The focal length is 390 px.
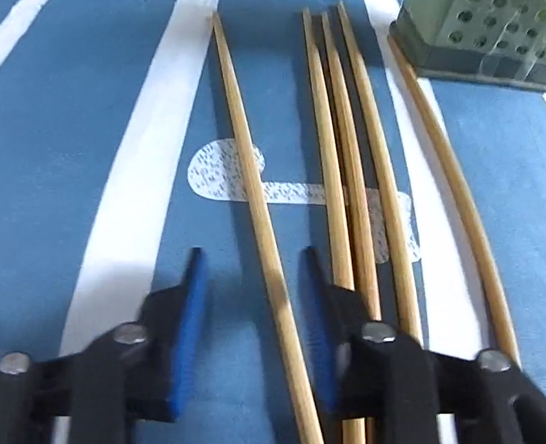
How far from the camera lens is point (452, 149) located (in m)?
0.18

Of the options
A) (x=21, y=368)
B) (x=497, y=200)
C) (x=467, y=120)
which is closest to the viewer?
(x=21, y=368)

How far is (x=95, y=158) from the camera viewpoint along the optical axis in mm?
159

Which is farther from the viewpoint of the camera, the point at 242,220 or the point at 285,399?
the point at 242,220

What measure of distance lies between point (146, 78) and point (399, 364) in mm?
178

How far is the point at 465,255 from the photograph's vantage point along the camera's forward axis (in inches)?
6.06

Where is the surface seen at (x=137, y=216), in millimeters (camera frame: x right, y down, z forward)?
(-53, -1, 148)

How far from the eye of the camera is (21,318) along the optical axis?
0.12 m

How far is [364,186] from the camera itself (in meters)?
0.16

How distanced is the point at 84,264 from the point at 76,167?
0.05 metres

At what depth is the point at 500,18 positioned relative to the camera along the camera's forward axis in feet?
0.56

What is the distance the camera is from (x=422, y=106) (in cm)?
19.1

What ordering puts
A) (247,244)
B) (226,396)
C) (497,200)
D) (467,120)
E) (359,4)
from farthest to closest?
(359,4), (467,120), (497,200), (247,244), (226,396)

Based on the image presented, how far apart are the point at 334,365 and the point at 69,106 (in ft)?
0.56

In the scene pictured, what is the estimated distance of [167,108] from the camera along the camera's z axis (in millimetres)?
176

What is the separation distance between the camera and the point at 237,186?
0.16m

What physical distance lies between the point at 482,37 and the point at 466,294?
148 millimetres

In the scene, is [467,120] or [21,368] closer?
[21,368]

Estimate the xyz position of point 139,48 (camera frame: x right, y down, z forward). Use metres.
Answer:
(-0.076, -0.097, 0.197)

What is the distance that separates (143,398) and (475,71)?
24.0cm

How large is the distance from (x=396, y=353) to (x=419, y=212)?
0.323ft

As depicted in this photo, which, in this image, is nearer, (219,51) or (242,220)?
(242,220)

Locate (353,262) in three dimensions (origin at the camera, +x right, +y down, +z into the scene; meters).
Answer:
(0.031, 0.016, 0.148)
